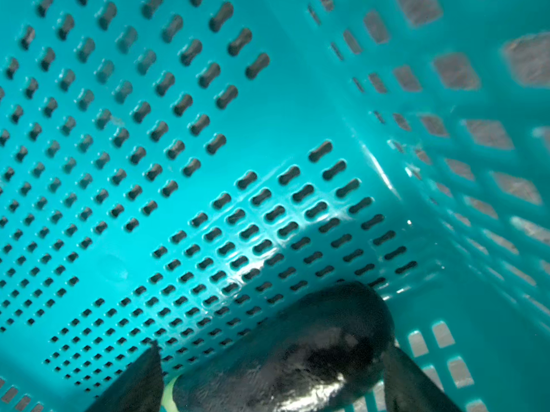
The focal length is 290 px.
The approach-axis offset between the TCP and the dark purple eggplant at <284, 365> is 12 millimetres.
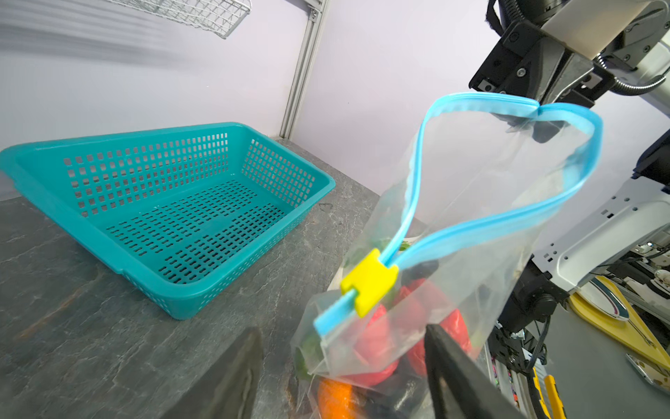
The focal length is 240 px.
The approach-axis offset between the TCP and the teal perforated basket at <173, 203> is 309 millimetres.
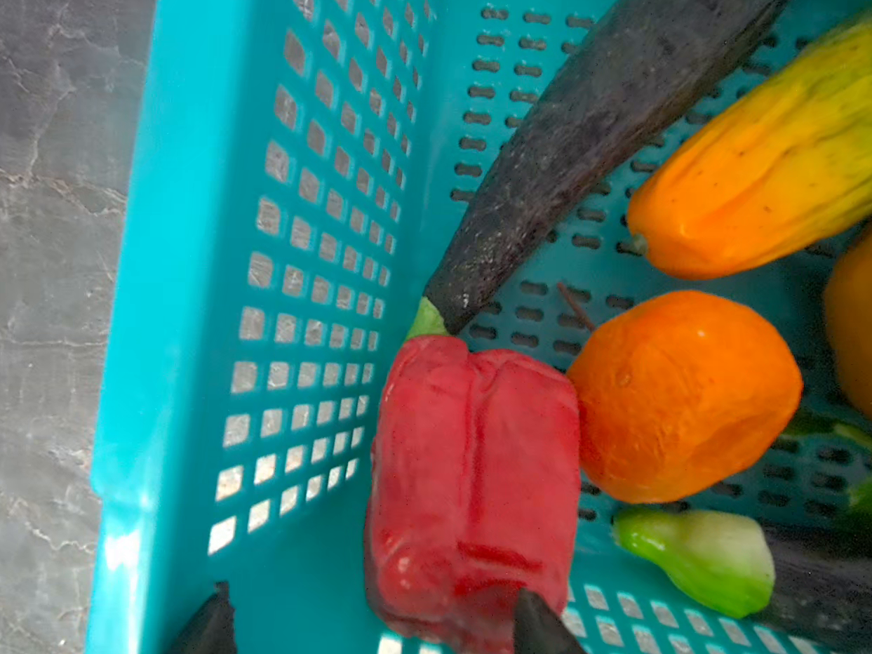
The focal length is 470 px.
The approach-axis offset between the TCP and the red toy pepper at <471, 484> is 24 millimetres.
